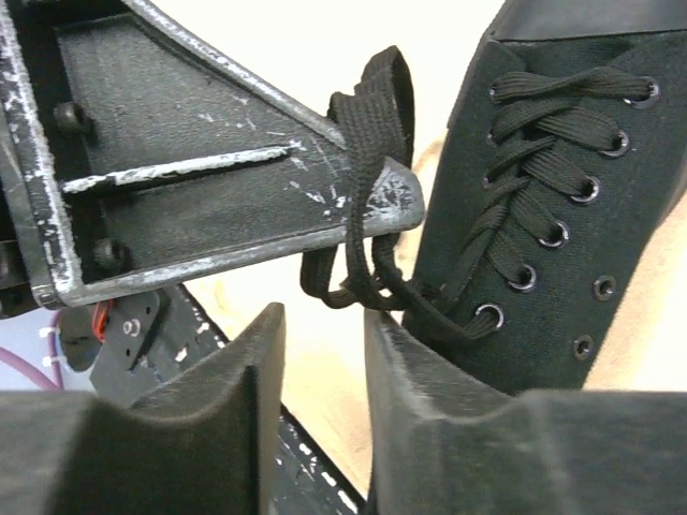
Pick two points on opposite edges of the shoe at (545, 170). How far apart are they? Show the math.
Real size ≈ 8.2 cm
Opposite edges: (448, 136), (667, 213)
Size in the image = sqrt((667 - 448)^2 + (213 - 136)^2) = 232 px
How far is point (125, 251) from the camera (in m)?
0.107
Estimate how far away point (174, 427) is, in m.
0.044
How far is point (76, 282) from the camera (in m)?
0.093
